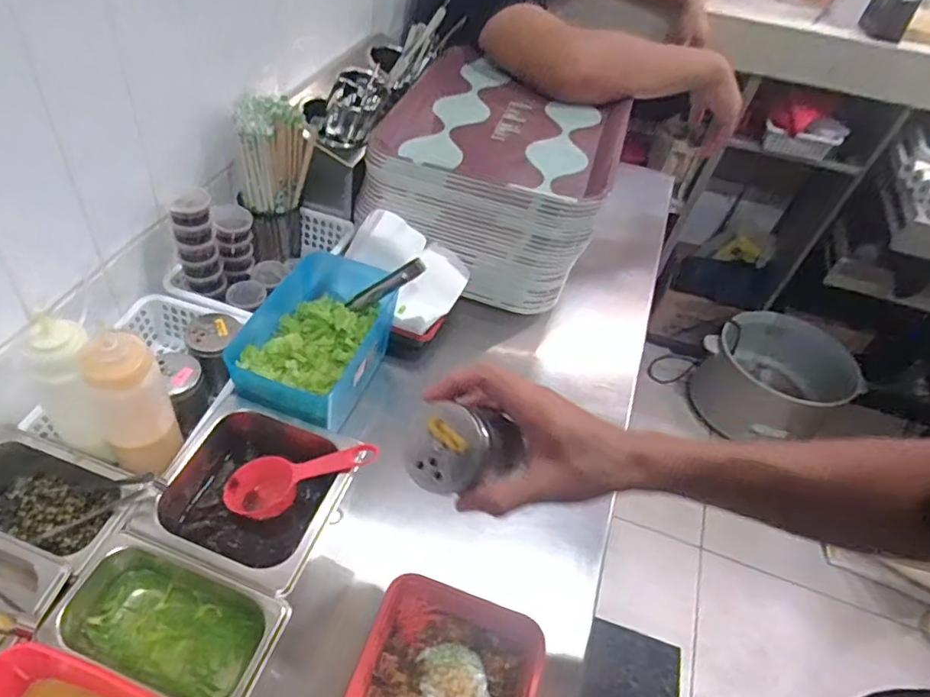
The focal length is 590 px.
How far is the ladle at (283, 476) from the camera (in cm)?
57.9
